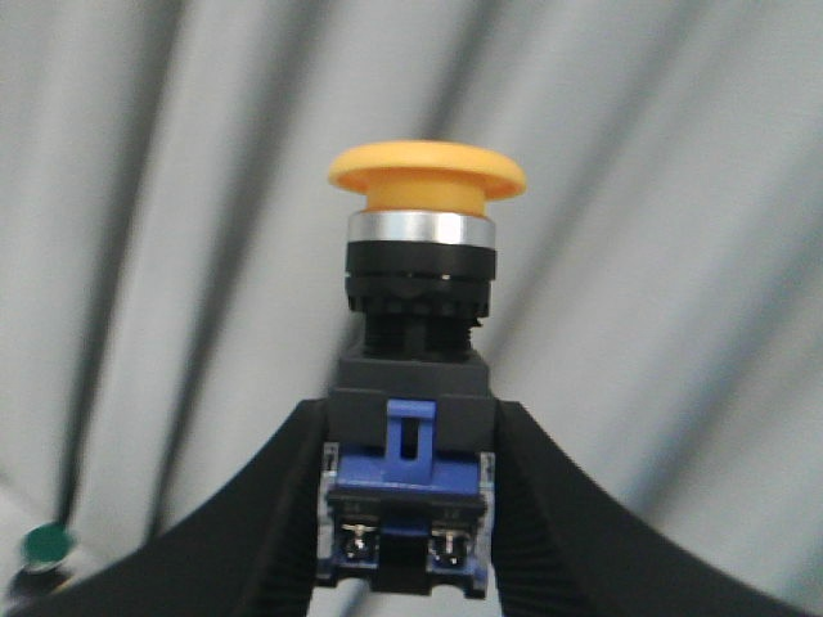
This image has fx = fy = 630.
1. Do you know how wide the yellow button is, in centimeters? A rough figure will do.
1 cm
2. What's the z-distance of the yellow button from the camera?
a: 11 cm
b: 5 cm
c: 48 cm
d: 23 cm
a
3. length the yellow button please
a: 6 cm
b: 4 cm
b
